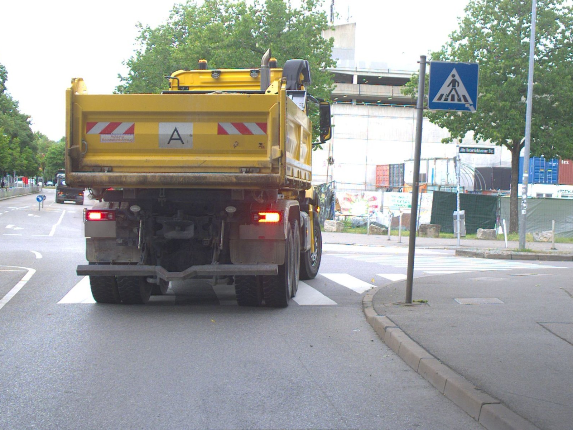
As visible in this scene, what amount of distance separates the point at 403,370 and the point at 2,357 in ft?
11.2

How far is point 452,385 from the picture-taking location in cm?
879

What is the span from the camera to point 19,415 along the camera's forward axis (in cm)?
796

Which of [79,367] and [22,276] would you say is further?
[22,276]

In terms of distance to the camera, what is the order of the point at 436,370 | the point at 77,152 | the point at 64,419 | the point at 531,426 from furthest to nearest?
the point at 77,152 → the point at 436,370 → the point at 64,419 → the point at 531,426

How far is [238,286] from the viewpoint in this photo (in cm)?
1517

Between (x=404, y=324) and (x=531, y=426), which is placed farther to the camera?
(x=404, y=324)

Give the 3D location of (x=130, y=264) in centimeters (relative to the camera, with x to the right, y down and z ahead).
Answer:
(-188, 59, 1473)

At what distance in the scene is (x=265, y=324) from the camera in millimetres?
13285

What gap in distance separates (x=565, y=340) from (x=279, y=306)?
4.55 m

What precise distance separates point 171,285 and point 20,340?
4883 mm

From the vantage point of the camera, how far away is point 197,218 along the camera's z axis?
14399mm

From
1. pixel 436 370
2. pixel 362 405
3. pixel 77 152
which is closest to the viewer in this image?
pixel 362 405

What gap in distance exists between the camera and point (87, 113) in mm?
13995

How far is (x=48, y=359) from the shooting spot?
10.4 metres

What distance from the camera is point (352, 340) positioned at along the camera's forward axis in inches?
470

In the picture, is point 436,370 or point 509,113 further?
point 509,113

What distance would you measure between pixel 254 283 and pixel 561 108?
33.2 meters

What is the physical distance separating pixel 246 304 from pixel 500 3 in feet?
110

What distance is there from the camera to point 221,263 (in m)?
15.1

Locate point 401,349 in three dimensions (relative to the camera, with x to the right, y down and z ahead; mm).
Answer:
(1042, 1209, 11123)

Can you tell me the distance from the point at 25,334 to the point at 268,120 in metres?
3.68

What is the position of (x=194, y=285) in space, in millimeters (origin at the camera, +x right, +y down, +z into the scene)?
(-1379, 1054, 18486)
